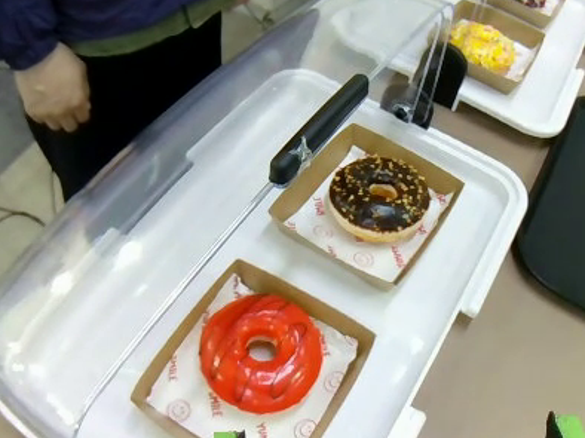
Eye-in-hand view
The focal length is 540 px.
Q: If a pointer landed on the chocolate donut at x=377, y=192 when it was meant for the red-glazed donut at x=256, y=385, which direction would correct it, right or left?
A: Left
Q: Knock the red-glazed donut at x=256, y=385 into the chocolate donut at x=377, y=192: which way does the chocolate donut at x=377, y=192 go on camera, left or right?
A: Right
Q: If the photo were flipped upside down, which of the chocolate donut at x=377, y=192 or the red-glazed donut at x=256, y=385 would end up nearer the top edge?
A: The red-glazed donut
Q: If a level laser beam moves upward across the image from its bottom, which of the red-glazed donut at x=256, y=385 or the chocolate donut at x=377, y=192 does it cross first?
A: The red-glazed donut
